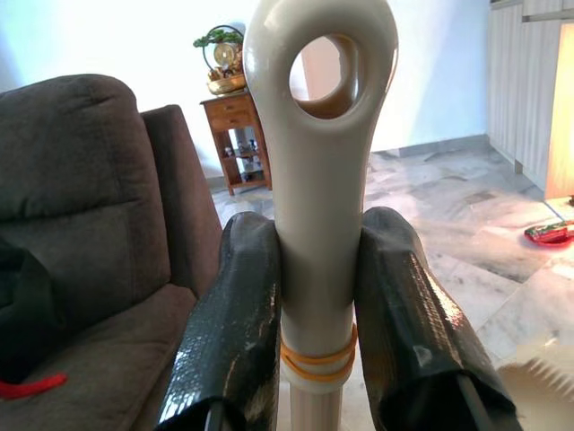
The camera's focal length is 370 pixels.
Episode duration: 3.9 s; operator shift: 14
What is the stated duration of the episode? The stated duration of the episode is 3.9 seconds.
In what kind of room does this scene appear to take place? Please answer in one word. Lounge
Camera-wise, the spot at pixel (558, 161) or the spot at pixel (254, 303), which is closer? That would be the spot at pixel (254, 303).
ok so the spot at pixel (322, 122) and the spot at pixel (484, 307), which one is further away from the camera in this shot The spot at pixel (484, 307) is further.
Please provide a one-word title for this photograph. Grasp
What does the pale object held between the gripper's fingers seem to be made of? It seems to be made of smooth, glossy plastic.
